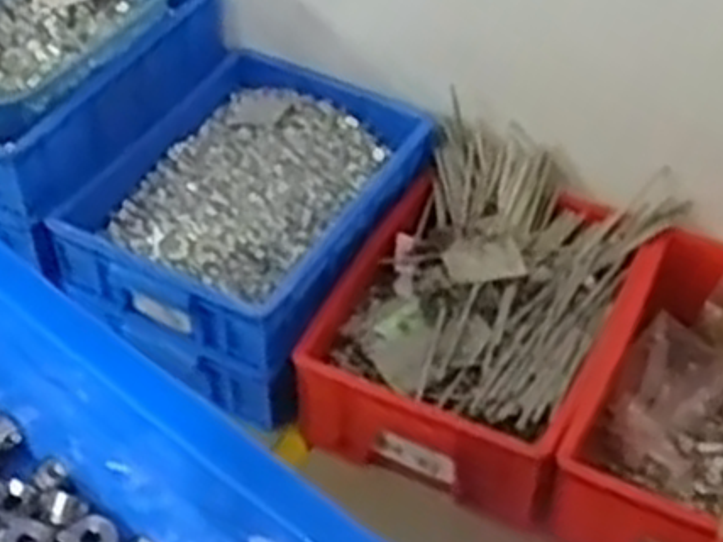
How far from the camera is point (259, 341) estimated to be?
55.65 inches

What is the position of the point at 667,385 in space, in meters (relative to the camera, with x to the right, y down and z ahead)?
(0.378, 0.141, 1.534)

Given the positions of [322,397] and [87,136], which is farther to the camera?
[87,136]

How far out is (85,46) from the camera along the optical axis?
159.2cm

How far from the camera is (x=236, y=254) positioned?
4.852 ft

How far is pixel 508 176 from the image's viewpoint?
5.398ft

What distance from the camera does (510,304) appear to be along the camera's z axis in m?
1.470

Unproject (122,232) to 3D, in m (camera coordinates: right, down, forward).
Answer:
(-0.292, -0.047, 1.535)

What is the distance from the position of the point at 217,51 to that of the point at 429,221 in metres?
0.419

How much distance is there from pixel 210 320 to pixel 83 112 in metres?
0.328

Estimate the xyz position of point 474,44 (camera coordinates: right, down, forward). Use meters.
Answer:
(0.155, -0.309, 1.701)

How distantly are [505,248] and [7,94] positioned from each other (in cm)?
63.3

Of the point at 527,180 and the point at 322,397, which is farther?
the point at 527,180

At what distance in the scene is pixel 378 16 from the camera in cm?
171.9

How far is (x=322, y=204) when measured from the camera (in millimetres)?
1577

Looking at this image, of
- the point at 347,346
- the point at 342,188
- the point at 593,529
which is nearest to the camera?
the point at 593,529

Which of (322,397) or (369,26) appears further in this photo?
(369,26)

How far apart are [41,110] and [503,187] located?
590mm

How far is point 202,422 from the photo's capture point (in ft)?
1.332

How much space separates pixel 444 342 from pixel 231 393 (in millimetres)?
277

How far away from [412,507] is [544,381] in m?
0.228

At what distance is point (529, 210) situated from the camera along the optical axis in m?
1.616

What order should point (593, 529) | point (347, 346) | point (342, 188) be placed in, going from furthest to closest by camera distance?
1. point (342, 188)
2. point (347, 346)
3. point (593, 529)
